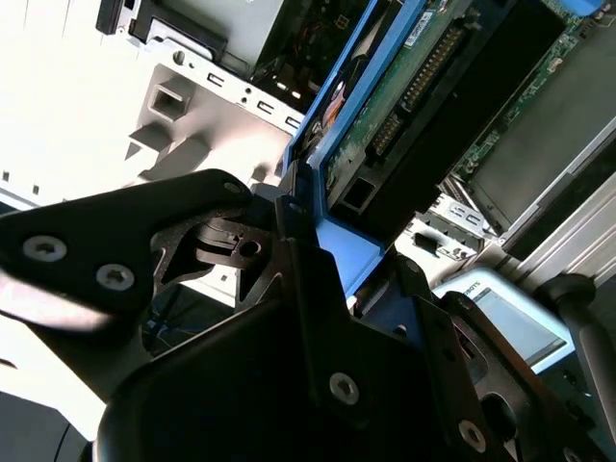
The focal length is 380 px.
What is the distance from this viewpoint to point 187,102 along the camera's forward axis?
42.1 cm

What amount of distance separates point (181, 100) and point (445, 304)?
0.357 meters

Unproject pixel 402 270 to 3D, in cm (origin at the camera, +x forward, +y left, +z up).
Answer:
(12.6, -3.2, -1.4)

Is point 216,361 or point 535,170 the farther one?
point 535,170

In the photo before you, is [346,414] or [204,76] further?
[204,76]

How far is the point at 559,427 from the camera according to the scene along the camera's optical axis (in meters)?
0.090

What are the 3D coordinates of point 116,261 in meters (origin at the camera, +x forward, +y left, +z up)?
(0.072, 0.036, -0.006)

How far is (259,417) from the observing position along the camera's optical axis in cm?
6.2

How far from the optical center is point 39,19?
0.403 meters

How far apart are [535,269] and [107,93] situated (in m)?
0.590

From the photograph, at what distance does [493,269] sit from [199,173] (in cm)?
50.8

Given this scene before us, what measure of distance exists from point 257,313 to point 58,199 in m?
0.547

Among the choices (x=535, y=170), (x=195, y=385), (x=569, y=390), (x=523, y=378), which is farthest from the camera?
(x=569, y=390)

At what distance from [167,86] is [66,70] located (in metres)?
0.139

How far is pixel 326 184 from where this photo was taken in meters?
0.146

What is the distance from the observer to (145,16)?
243 mm

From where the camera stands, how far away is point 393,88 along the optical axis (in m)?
0.123

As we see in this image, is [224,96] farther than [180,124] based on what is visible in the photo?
No

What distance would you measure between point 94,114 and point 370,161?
17.42 inches

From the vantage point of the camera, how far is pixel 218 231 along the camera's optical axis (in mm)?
108

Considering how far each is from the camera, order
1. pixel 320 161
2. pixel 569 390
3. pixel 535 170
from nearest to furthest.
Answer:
pixel 320 161
pixel 535 170
pixel 569 390

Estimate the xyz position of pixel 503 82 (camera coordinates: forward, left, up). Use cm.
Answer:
(10.1, -5.3, 3.9)

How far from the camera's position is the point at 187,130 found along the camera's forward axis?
0.446m
